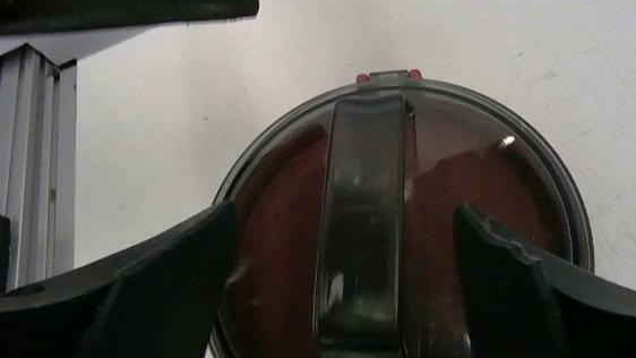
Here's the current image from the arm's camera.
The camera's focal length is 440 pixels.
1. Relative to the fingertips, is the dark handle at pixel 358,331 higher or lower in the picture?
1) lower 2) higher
1
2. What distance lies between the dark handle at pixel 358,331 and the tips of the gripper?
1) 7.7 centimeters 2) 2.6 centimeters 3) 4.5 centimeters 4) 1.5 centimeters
3
